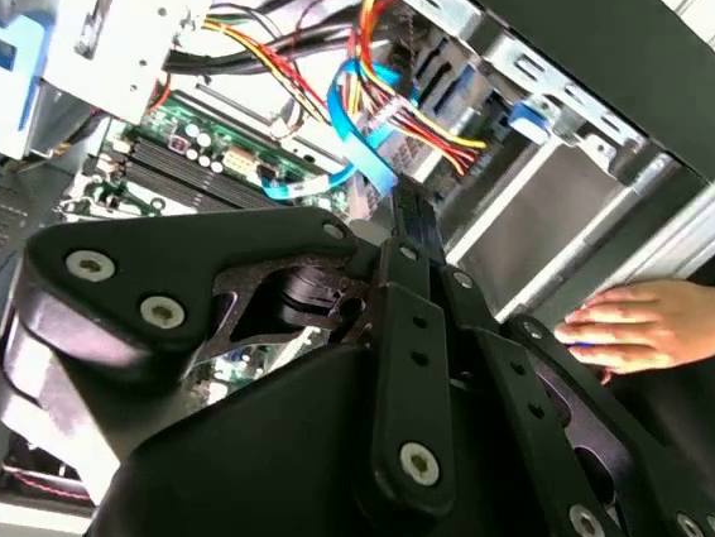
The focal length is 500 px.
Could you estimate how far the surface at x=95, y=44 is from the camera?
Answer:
approx. 0.172 m
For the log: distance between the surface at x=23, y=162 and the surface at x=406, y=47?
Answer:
approx. 0.260 m
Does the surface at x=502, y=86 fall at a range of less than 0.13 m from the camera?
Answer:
no
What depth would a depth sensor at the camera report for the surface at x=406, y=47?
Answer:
approx. 0.300 m
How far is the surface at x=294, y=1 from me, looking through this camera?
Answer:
approx. 0.307 m
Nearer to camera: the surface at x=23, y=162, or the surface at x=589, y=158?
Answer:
the surface at x=589, y=158
